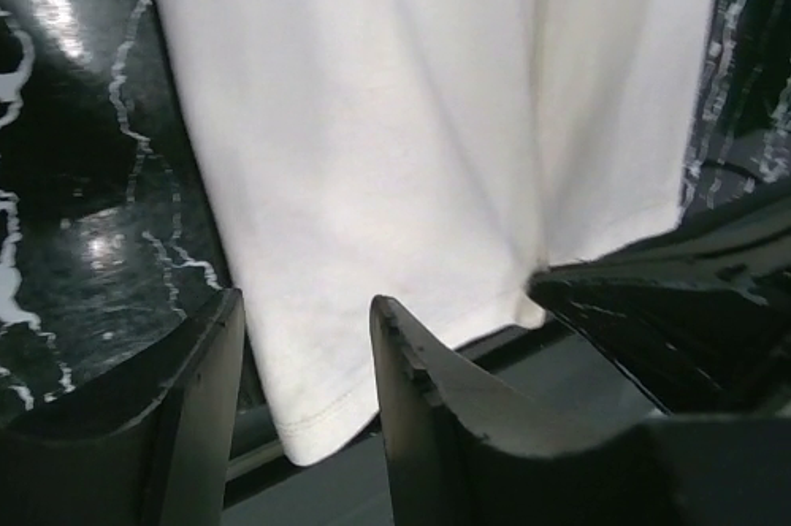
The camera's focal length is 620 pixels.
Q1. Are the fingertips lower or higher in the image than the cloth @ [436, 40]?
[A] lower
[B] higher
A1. A

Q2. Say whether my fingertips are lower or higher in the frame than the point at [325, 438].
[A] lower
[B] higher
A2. B

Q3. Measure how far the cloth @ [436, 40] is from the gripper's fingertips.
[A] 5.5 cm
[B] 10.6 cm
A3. B

